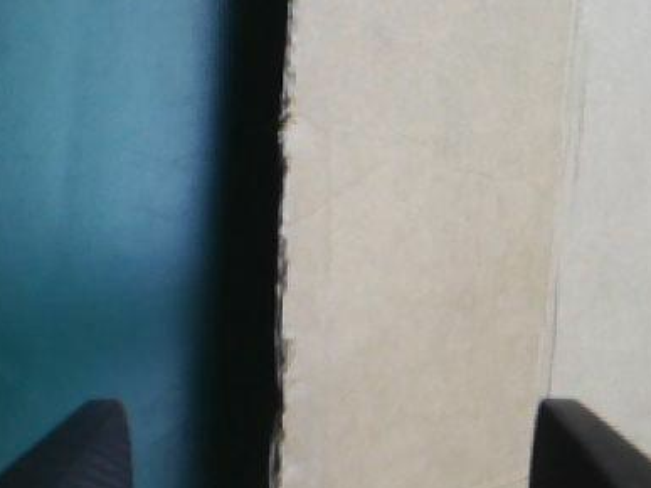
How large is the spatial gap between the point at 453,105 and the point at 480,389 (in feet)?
0.253

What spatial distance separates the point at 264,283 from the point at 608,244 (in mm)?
109

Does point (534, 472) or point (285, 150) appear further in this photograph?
point (285, 150)

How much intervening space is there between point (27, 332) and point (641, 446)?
18.4 centimetres

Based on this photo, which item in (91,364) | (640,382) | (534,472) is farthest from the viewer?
(640,382)

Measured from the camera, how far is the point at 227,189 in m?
0.197

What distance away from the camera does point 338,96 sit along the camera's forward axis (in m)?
0.203

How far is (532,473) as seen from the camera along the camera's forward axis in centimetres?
11.9

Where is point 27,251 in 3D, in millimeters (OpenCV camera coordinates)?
(-64, 2, 179)

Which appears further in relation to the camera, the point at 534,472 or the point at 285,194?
the point at 285,194

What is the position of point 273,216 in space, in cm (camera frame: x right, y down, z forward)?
(-1.3, -0.7, 20.3)

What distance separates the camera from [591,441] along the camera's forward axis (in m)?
0.102

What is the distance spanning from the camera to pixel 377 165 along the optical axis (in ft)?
0.686

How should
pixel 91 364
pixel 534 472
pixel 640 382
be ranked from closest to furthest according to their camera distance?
pixel 534 472, pixel 91 364, pixel 640 382

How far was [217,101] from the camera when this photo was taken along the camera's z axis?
7.68 inches

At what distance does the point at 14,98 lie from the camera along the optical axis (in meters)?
0.177

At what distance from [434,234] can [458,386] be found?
0.042 meters

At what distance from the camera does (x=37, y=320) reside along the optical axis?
0.594 ft

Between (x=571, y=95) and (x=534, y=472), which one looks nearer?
(x=534, y=472)

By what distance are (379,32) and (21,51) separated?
8.4cm

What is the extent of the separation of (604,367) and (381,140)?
0.102 m

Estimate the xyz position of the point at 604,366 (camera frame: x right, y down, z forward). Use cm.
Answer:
(8.3, 3.6, 24.9)

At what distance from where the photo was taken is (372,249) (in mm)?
209
